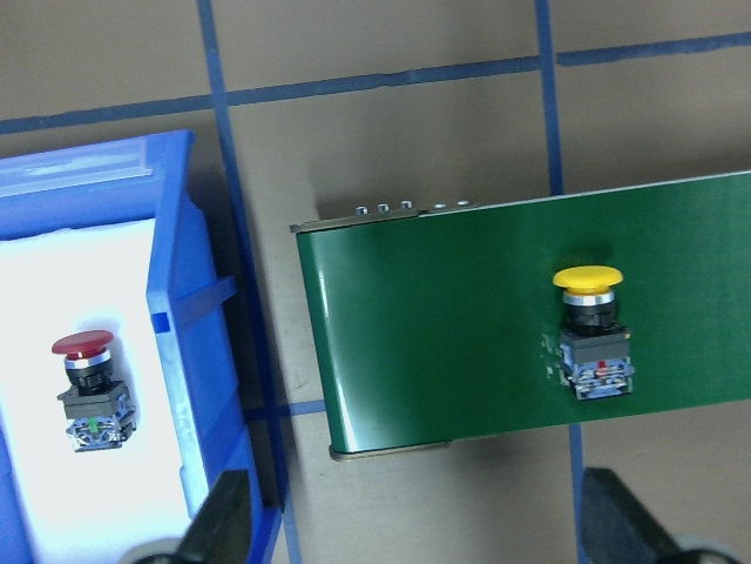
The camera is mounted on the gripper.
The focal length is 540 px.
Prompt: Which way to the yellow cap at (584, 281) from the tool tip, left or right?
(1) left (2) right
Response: 2

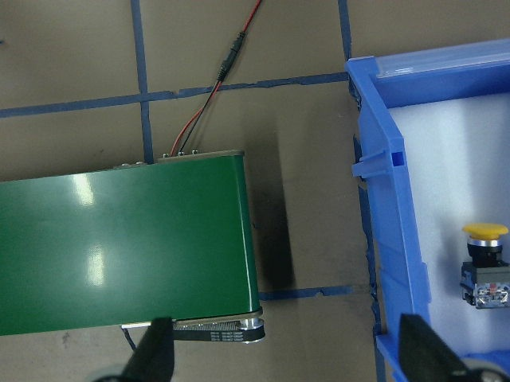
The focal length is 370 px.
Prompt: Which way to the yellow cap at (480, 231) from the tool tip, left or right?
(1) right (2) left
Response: 1

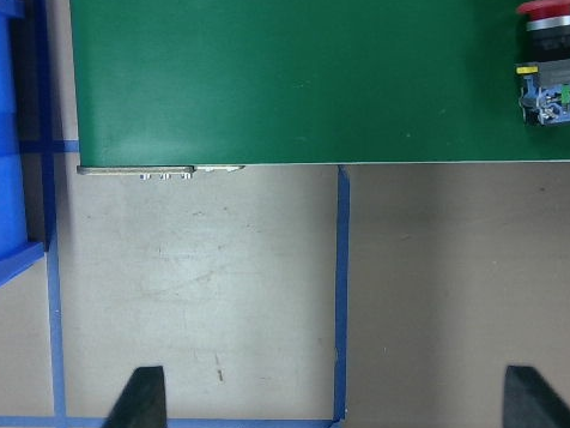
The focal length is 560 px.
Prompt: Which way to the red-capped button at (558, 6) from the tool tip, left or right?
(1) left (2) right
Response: 2

